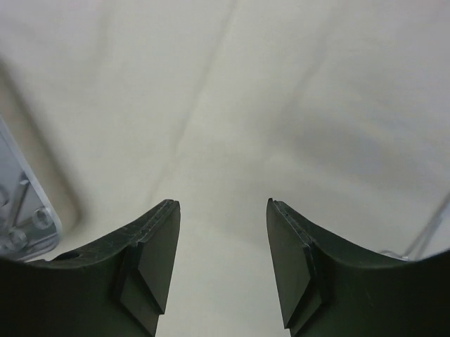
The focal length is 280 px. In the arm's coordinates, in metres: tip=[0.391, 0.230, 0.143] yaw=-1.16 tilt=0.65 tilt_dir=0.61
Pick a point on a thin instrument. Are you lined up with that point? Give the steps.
Thin instrument: at (431, 226)
Spot straight below the gripper: (239, 156)
Error right in the picture ≈ 0.191 m
Error up in the picture ≈ -0.063 m
Picture right, in the arm's axes = (cos(yaw), sin(yaw)) = (cos(-1.16), sin(-1.16)) = (0.399, -0.917)
Picture up, in the arm's axes = (-sin(yaw), cos(yaw)) = (0.917, 0.399)
Move = error right × picture right + error up × picture up = 0.191 × (0.399, -0.917) + (-0.063) × (0.917, 0.399) = (0.018, -0.200) m
New position = tip + move = (0.391, 0.230) + (0.018, -0.200) = (0.409, 0.030) m
Length of the move = √(0.018² + (-0.200)²) = 0.201 m
Lined up (within 0.02 m)? 0.201 ≥ 0.02, so no
